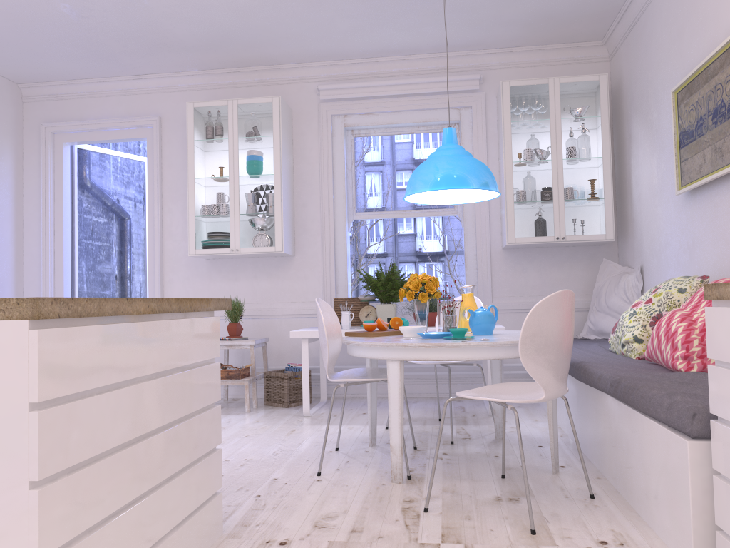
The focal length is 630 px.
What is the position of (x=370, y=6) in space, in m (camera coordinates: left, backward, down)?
(-0.04, -4.53, -1.92)

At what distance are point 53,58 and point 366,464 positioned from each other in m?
4.39

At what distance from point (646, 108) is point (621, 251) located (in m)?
1.22

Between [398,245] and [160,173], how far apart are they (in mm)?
3893

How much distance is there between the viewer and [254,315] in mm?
5598

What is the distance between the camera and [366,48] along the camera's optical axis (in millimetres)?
5300

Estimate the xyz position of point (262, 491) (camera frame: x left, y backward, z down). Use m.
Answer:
(0.45, -2.76, 0.95)

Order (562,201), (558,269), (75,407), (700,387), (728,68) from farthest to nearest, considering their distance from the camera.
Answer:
(558,269) → (562,201) → (728,68) → (700,387) → (75,407)

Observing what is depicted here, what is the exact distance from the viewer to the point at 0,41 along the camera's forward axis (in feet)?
16.3

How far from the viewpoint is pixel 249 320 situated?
5.62 m

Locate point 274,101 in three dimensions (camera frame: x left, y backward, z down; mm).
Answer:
(750, -5257, -1432)

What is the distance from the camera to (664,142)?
4.08m

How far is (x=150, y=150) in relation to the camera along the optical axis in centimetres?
585

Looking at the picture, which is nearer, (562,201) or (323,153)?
(562,201)

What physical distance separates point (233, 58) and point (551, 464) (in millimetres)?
4161

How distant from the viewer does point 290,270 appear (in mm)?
5586

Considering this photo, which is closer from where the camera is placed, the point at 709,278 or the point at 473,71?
the point at 709,278

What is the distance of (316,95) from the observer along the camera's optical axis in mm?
5619

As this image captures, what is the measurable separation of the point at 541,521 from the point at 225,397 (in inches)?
142

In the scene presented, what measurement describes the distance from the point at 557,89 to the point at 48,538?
4.71 meters

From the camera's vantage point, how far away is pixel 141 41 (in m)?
5.04

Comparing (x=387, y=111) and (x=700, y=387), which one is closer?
(x=700, y=387)

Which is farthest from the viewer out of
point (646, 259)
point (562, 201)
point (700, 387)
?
point (562, 201)
